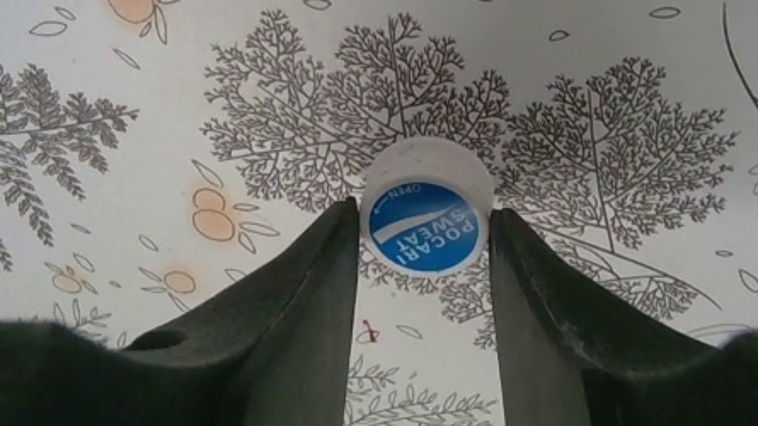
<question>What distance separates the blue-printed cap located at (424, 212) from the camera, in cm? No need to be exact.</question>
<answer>Depth: 14 centimeters.</answer>
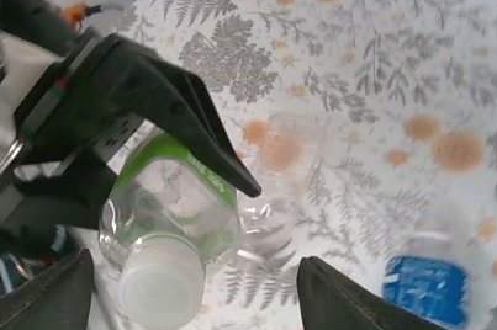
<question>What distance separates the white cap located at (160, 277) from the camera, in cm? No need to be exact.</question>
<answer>Depth: 18 centimeters.</answer>
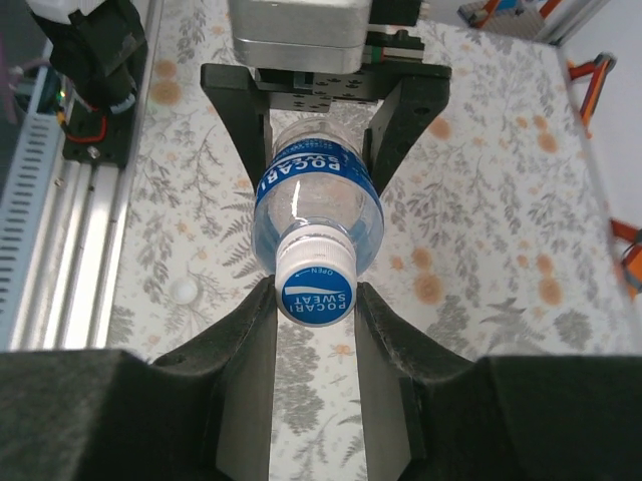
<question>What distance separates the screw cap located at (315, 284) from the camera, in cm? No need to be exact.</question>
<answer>Depth: 13 centimeters.</answer>
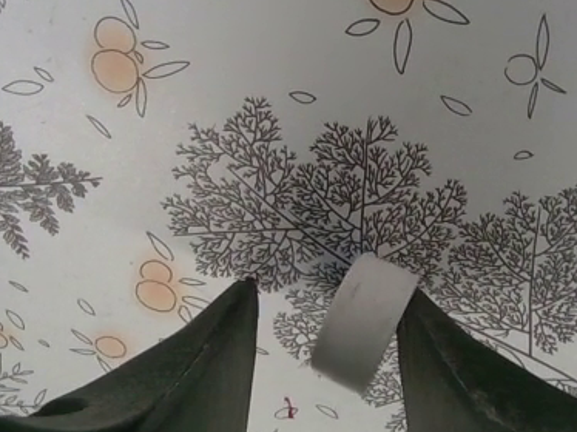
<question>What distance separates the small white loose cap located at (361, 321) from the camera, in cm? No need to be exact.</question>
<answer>Depth: 14 centimeters.</answer>
